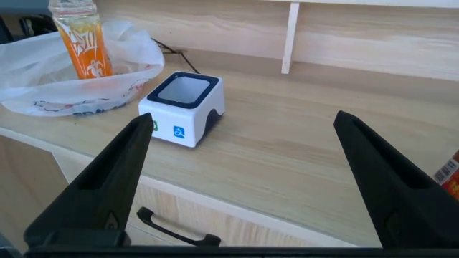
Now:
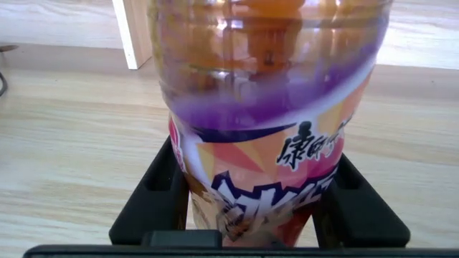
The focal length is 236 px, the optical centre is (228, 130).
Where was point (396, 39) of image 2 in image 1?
out of view
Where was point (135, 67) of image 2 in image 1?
[287, 72]
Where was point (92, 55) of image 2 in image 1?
[245, 60]
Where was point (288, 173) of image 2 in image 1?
out of view
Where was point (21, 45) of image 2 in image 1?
[189, 49]
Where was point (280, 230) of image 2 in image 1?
out of view
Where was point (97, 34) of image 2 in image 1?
[248, 45]
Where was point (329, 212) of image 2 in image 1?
on the gripper
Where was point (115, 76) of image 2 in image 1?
[273, 78]
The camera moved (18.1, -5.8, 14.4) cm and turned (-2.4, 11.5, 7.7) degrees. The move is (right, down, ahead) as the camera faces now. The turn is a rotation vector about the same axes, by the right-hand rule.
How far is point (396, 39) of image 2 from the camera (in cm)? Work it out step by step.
In image 1: out of view, so can't triangulate
Depth ≈ 43.5 cm
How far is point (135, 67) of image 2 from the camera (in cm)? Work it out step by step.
In image 1: (287, 72)
Lens distortion: small
Without the rotation = (287, 72) rotated by (2.4, -11.5, -7.7) degrees = (230, 59)
Parallax in x = 230 - 135 = 95 px
Pixels from centre = 230 - 228 = 2 px
Depth = (focal length · move right - pixels from centre · move ahead) / parallax = (236 · 18.1 - 2 · 14.4) / 95 = (4271.6 - 28.8) / 95 = 4242.8 / 95 = 44.7 cm
